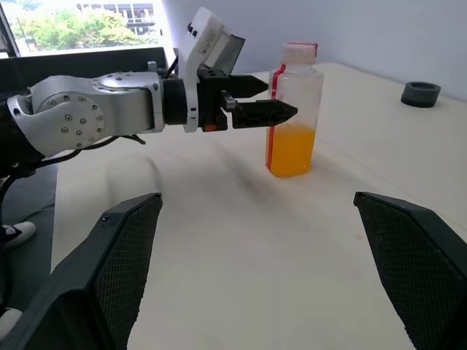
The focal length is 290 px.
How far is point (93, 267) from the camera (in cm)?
6.0
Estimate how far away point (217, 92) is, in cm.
29.8
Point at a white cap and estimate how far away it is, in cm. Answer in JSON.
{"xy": [299, 52], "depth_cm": 29.4}
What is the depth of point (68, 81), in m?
0.259
